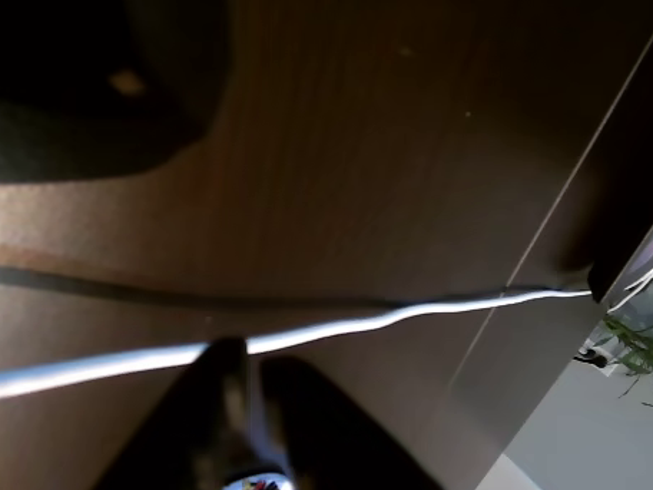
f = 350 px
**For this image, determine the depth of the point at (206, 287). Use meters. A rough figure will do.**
0.09 meters

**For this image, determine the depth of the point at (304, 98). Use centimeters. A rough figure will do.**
8 centimeters

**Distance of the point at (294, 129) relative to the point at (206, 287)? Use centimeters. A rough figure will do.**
5 centimeters

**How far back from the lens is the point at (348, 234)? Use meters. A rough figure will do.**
0.11 meters

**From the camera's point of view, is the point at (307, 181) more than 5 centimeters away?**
Yes

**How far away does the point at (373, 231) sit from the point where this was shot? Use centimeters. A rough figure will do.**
12 centimeters

